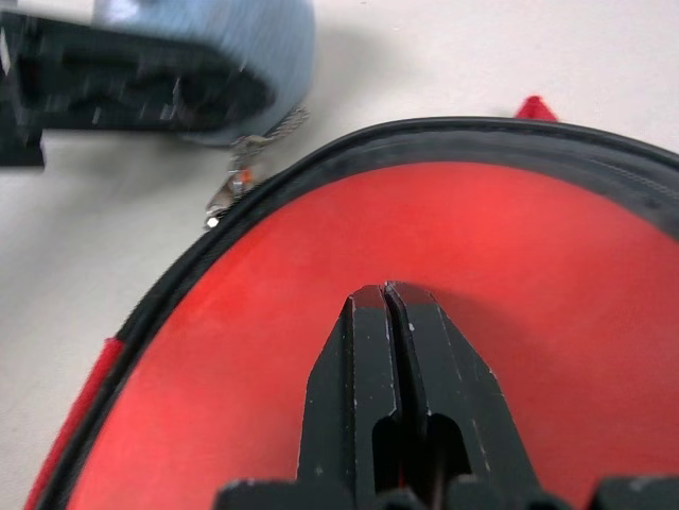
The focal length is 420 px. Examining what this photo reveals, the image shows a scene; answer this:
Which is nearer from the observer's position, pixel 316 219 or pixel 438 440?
pixel 438 440

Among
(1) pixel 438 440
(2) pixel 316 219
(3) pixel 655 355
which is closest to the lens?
(1) pixel 438 440

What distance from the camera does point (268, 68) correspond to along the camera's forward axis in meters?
0.14

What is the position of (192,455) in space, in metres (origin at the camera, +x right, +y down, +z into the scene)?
(-0.034, 0.048, 0.098)

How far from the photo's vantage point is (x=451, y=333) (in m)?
0.07

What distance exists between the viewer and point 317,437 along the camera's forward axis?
0.06 meters

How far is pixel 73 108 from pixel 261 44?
6.1 cm

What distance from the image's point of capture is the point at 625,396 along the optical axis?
8.5 cm

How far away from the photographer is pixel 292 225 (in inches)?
4.79

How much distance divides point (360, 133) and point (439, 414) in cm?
9.9

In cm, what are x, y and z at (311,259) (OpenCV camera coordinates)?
(-0.7, 0.2, 11.6)

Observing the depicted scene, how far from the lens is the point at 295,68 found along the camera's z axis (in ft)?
0.50

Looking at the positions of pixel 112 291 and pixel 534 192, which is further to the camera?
pixel 112 291

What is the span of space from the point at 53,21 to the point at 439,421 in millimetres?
137

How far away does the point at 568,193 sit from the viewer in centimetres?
10.9

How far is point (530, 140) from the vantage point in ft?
0.40

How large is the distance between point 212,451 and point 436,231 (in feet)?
0.26

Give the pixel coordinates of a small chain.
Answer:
[246,175]
